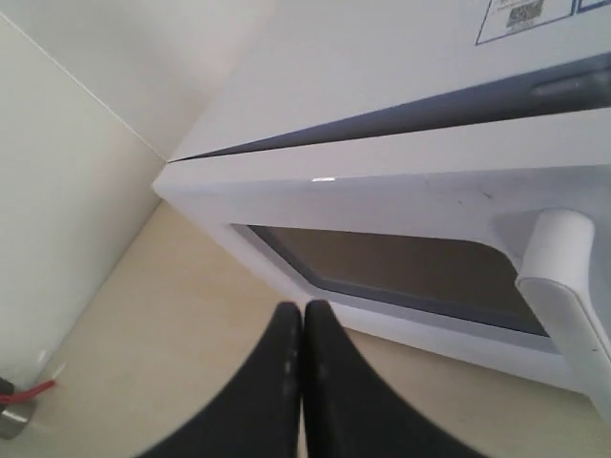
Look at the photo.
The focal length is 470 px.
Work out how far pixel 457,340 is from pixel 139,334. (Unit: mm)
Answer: ~581 mm
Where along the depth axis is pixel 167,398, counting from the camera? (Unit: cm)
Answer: ~63.1 cm
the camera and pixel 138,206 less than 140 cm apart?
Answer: yes
